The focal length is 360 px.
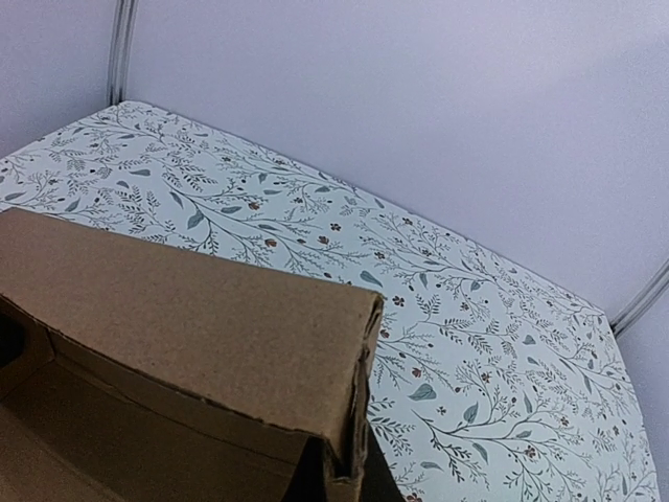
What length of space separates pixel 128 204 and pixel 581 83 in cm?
67.5

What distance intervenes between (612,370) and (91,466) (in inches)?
27.60

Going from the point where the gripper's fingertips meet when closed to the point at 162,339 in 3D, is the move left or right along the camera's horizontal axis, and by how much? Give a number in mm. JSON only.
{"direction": "left", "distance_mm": 40}

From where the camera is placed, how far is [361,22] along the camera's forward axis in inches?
18.42

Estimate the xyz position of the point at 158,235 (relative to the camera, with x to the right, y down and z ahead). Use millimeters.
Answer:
(-204, -15, 375)

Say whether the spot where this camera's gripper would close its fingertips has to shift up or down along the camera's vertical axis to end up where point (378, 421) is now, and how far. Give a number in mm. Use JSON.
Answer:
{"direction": "down", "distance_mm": 105}

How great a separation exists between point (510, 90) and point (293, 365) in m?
0.552

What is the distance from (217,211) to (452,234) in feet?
1.291

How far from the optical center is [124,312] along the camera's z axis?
3.06 inches

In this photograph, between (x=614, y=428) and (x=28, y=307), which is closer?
(x=28, y=307)

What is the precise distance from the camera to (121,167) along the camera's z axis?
1.445ft

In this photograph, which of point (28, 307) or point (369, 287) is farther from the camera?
point (369, 287)

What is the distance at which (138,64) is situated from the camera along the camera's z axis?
577mm

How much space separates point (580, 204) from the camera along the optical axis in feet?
1.725

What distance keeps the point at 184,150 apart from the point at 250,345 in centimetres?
53.6

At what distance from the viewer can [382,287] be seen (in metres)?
0.439

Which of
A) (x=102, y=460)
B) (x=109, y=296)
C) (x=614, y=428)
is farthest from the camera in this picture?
(x=614, y=428)

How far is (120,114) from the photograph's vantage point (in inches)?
21.74

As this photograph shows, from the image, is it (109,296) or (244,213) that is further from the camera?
(244,213)

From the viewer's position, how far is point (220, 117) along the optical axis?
610 millimetres

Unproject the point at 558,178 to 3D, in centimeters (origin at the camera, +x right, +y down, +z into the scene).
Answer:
(37.7, -11.9, 51.5)

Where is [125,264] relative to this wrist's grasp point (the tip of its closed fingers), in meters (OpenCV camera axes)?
(-0.066, -0.048, 0.003)

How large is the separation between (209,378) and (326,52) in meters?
0.554

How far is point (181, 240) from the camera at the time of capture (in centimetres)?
38.2

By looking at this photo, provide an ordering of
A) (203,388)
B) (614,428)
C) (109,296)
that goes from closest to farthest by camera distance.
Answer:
(203,388) → (109,296) → (614,428)

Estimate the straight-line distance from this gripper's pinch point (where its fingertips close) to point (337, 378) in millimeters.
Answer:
38

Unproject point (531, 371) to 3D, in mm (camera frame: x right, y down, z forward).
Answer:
(262, 165, 409)
